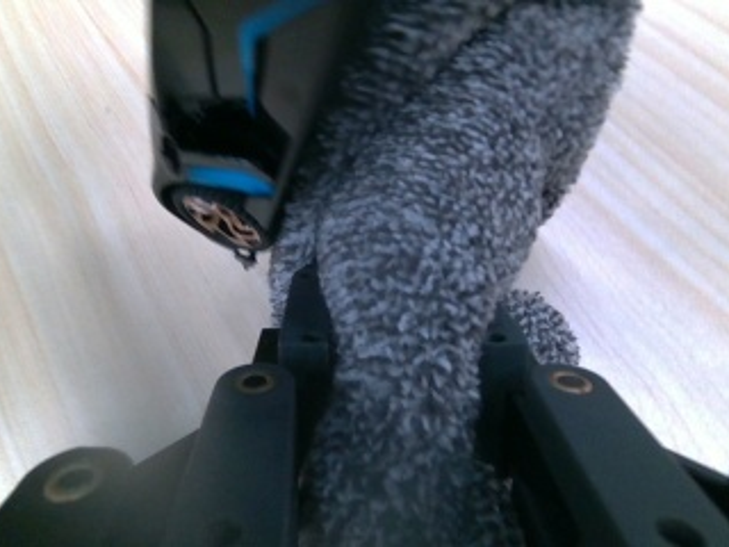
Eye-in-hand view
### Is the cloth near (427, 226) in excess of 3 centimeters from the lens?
yep

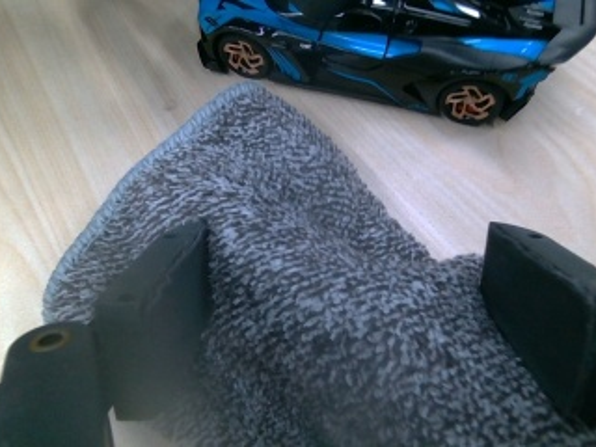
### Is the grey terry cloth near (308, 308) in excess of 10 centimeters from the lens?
nope

